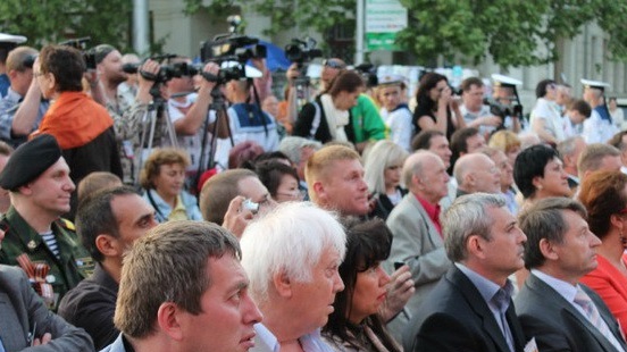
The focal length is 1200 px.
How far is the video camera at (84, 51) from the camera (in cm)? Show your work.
Edges: (65, 40), (95, 68)
Actual size ≈ 29.2 cm
Size in pixels = √((95 − 65)² + (68 − 40)²) = 41 px
Distance = focal length × actual size / size in pixels = 1200 × 29.2 / 41 = 854.6 cm
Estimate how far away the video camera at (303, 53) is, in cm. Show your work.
Edges: (284, 51), (322, 51)
Actual size ≈ 34.9 cm
Size in pixels = 322 − 284 = 38 px
Distance = focal length × actual size / size in pixels = 1200 × 34.9 / 38 = 1102.1 cm
